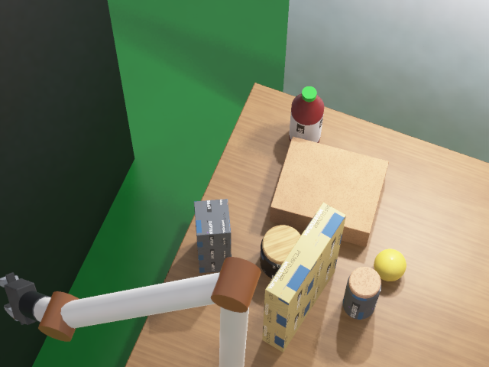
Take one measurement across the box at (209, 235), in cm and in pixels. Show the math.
True size ≈ 6.5 cm
Endpoints: (196, 237), (230, 234)
Apparent size = √((230 - 196)² + (237 - 234)²) = 34 px
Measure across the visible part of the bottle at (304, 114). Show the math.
True size ≈ 6.6 cm
Endpoints: (291, 113), (322, 116)
Apparent size = √((322 - 291)² + (116 - 113)²) = 31 px
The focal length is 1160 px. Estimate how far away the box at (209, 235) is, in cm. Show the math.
Depth = focal length · true size / apparent size = 1160 · 6.5 / 34 = 221.8 cm
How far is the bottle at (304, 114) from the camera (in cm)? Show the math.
Depth = focal length · true size / apparent size = 1160 · 6.6 / 31 = 247.0 cm
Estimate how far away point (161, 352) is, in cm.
235.1
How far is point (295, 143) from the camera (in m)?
2.480
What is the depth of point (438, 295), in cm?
240.8
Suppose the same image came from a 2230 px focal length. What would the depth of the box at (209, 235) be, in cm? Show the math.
Depth = focal length · true size / apparent size = 2230 · 6.5 / 34 = 426.3 cm
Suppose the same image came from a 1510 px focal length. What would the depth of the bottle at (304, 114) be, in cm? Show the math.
Depth = focal length · true size / apparent size = 1510 · 6.6 / 31 = 321.5 cm
